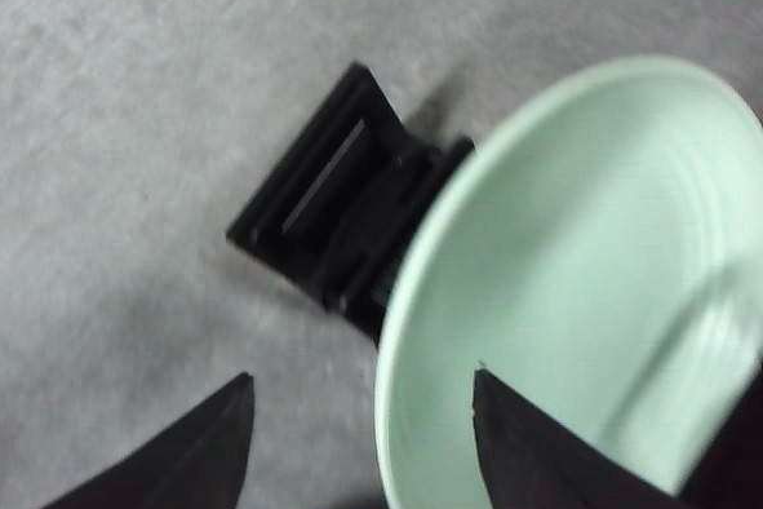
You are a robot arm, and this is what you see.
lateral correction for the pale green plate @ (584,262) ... right
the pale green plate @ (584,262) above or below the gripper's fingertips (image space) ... above
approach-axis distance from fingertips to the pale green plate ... 0.113 meters
